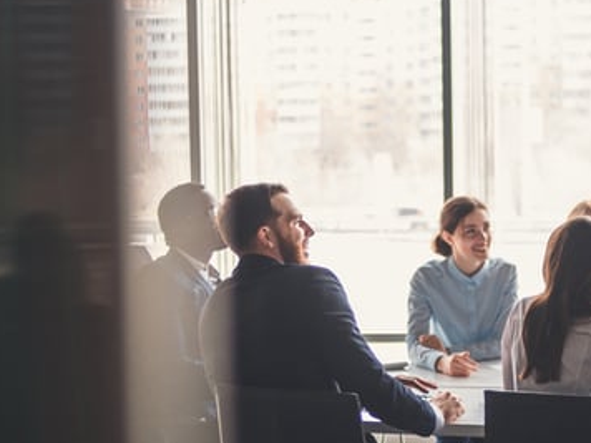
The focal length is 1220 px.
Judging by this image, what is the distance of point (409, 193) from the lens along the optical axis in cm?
608

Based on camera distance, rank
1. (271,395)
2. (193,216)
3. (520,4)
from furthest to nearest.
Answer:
(520,4)
(193,216)
(271,395)

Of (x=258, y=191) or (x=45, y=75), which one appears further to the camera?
(x=258, y=191)

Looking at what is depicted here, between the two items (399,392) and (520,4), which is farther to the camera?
(520,4)

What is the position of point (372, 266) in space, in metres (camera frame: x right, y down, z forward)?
(0.39, 0.23, 6.12)

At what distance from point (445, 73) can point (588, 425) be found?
11.5ft

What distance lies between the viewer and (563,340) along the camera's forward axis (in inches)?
117

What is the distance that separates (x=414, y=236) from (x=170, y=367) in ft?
8.50

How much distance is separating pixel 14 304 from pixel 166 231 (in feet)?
10.2

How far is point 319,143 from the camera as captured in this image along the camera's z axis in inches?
243

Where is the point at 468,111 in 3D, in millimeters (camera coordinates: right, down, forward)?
(855, -539, 5987)

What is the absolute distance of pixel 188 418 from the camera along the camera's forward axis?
3635 mm

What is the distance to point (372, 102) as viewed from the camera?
609cm

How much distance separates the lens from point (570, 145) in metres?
5.89

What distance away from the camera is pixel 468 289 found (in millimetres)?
4328

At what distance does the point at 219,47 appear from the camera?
6.13m

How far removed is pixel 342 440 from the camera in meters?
2.87

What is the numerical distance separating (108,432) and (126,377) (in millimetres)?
34

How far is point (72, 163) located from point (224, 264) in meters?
5.51

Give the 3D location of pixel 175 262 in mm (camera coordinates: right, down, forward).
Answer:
(-372, 129, 3800)

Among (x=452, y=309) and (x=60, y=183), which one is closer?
(x=60, y=183)

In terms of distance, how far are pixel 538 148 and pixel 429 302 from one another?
1828mm

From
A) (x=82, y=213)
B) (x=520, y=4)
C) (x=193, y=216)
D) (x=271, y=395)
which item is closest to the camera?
(x=82, y=213)
